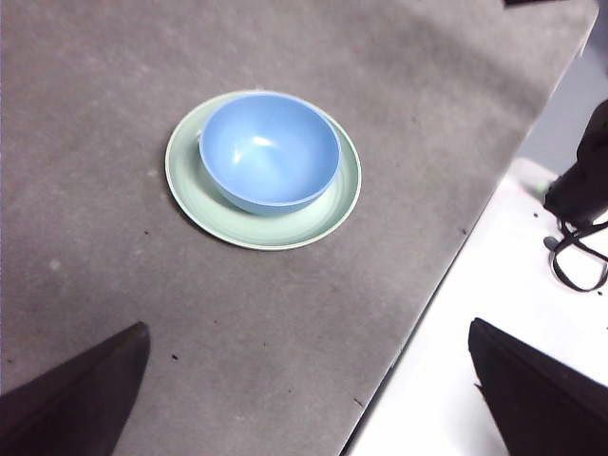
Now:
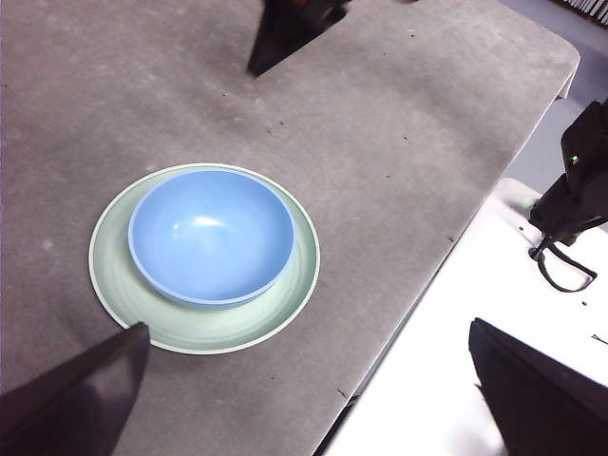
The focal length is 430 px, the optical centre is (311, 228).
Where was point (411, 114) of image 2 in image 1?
[420, 91]
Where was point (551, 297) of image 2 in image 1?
[566, 288]
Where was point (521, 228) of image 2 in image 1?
[535, 215]
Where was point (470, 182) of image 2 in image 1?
[483, 166]
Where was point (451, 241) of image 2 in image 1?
[464, 233]
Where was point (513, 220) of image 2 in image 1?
[528, 206]
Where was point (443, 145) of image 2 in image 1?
[453, 126]
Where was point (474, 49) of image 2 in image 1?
[485, 10]
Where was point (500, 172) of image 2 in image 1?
[513, 152]
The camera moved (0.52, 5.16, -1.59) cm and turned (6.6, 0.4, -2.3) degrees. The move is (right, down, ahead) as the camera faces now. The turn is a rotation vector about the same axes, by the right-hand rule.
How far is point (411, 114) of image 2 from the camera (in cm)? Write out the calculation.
Same point in image 1: (420, 91)
Lens distortion: small
Without the rotation = (420, 91) rotated by (-6.6, -0.4, 2.3) degrees = (418, 148)
Parallax in y = 148 − 114 = 34 px
Pixels from centre = 148 − 228 = -80 px
Depth = (focal length × move down − pixels from centre × move ahead) / parallax = (430 × 5.16 − (-80) × (-1.59)) / 34 = (2218.8 − 127.2) / 34 = 2091.6 / 34 = 61.5 cm
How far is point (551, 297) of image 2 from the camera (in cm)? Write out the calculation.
Same point in image 1: (566, 288)
Lens distortion: small
Without the rotation = (566, 288) rotated by (-6.6, -0.4, 2.3) degrees = (564, 350)
Parallax in y = 350 − 297 = 53 px
Pixels from centre = 350 − 228 = 122 px
Depth = (focal length × move down − pixels from centre × move ahead) / parallax = (430 × 5.16 − 122 × (-1.59)) / 53 = (2218.8 − (-193.98)) / 53 = 2412.78 / 53 = 45.5 cm
